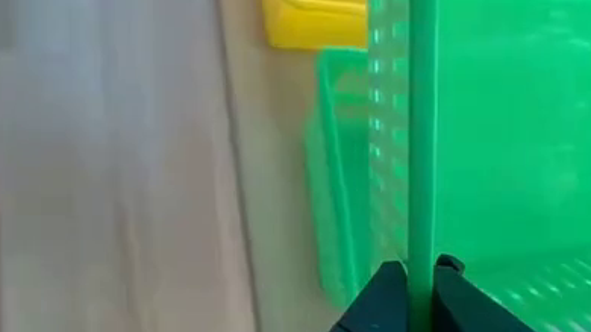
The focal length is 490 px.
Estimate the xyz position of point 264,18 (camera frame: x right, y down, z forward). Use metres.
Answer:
(-0.015, -0.075, 0.262)

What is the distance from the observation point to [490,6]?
0.182m

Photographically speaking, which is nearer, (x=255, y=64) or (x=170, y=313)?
(x=255, y=64)

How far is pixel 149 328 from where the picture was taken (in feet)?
1.108

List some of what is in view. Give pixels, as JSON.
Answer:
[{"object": "green basket", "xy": [584, 152]}]

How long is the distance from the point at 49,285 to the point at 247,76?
0.631 ft

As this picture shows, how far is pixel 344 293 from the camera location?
0.685 feet

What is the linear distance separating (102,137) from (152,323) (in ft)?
0.437

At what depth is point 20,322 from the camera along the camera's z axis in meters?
0.316

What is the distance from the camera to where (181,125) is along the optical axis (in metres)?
0.388

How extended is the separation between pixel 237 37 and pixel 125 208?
16.3 cm

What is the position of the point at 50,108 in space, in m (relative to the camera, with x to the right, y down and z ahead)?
(-0.163, -0.038, 0.360)

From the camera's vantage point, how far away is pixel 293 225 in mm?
234

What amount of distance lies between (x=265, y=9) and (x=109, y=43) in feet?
0.577

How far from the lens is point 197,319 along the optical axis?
35.0 centimetres

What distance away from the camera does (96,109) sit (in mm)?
370

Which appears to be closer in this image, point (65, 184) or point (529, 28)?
point (529, 28)

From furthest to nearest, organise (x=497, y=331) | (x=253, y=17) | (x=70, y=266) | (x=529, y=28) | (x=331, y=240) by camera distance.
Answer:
(x=70, y=266) > (x=253, y=17) > (x=331, y=240) > (x=529, y=28) > (x=497, y=331)
